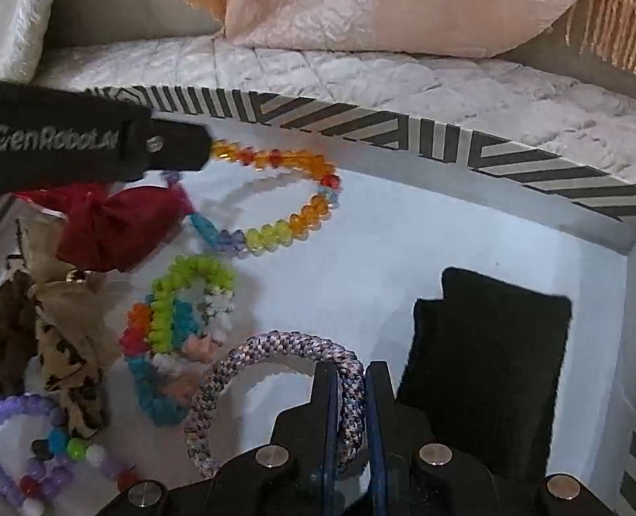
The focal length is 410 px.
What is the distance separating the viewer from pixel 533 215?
0.15 m

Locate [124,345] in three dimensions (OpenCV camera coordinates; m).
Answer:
(-0.077, 0.034, 0.148)

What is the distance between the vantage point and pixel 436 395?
10.0cm

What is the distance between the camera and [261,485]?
6.7 centimetres

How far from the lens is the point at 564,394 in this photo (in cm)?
11.8

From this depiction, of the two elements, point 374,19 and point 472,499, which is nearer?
point 472,499

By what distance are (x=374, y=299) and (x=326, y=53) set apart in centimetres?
19.3

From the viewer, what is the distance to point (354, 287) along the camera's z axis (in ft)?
0.51

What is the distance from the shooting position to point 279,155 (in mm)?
194

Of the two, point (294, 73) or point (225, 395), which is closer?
point (225, 395)

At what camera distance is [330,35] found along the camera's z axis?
247mm

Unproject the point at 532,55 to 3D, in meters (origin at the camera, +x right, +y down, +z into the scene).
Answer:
(0.130, -0.127, 0.207)

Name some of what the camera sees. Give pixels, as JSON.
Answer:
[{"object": "woven purple-and-white bracelet", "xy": [265, 355]}]

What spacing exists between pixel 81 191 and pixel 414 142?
16.6cm

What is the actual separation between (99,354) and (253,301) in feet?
0.23

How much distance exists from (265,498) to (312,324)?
0.285 ft

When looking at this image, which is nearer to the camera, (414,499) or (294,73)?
(414,499)

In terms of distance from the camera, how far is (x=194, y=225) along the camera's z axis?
18.6 cm
